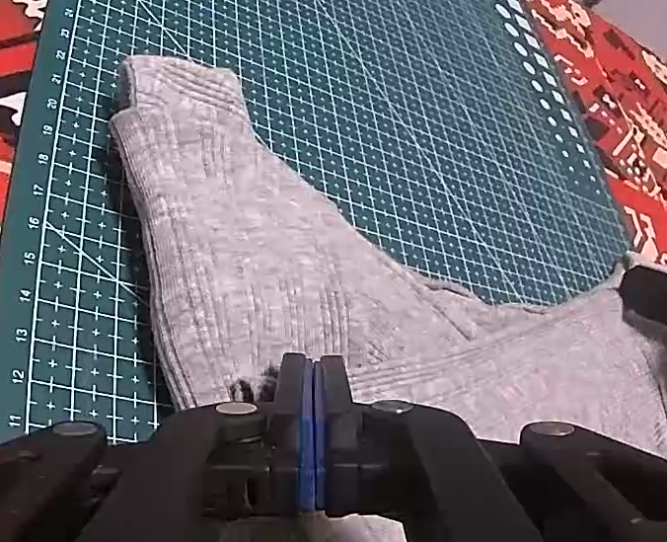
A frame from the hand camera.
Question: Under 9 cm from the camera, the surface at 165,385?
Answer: No

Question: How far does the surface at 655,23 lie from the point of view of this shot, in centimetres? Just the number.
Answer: 161.5

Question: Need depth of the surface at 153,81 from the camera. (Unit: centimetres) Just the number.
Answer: 18.8

